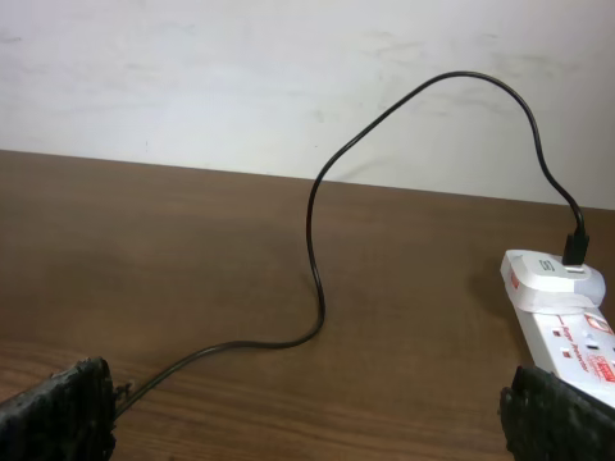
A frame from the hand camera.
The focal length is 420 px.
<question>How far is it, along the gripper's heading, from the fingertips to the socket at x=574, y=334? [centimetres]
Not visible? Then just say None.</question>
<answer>Around 18.8 cm</answer>
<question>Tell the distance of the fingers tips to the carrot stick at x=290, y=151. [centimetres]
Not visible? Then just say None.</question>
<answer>None</answer>
